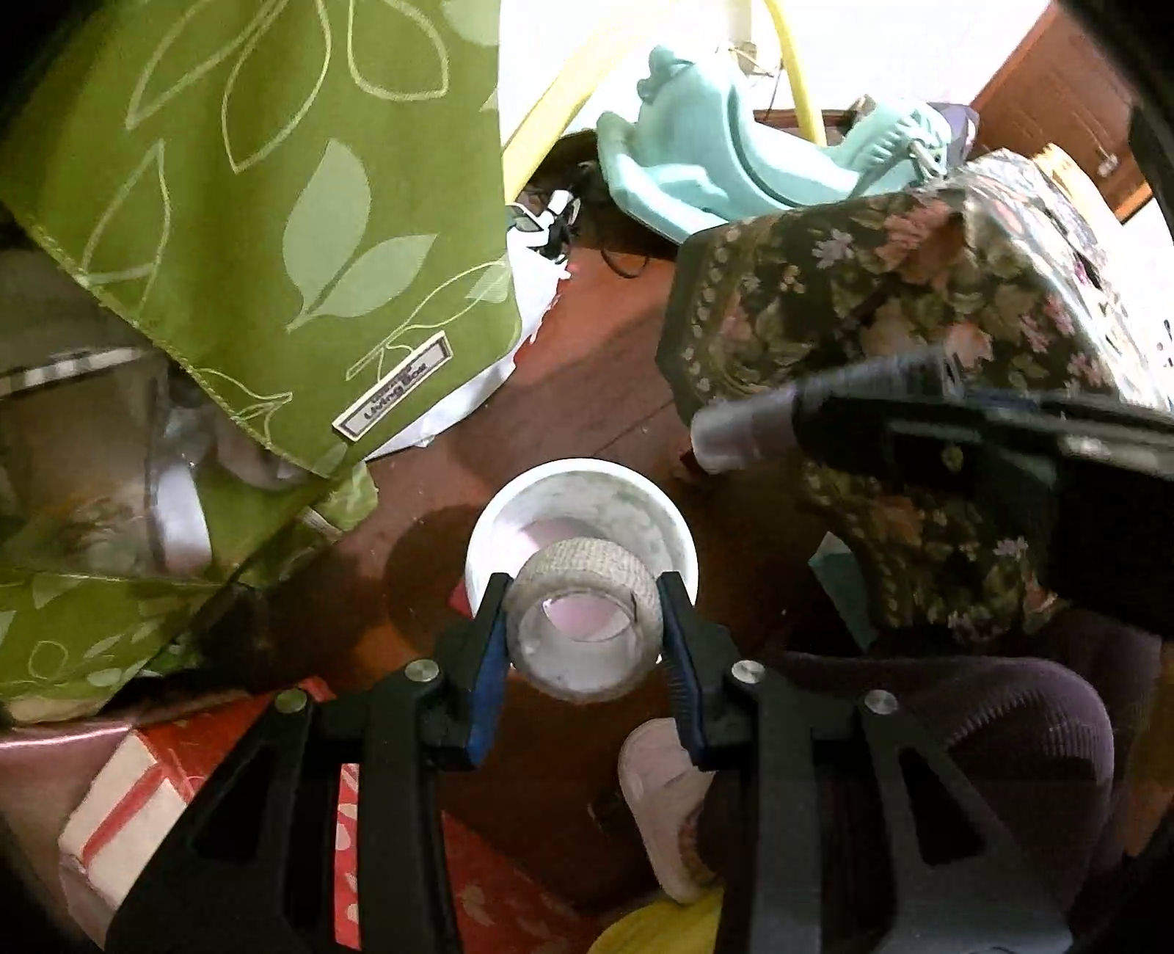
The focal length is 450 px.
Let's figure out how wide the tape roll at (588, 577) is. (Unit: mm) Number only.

35

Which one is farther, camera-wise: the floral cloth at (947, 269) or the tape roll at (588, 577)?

floral cloth

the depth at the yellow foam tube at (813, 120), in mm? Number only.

722

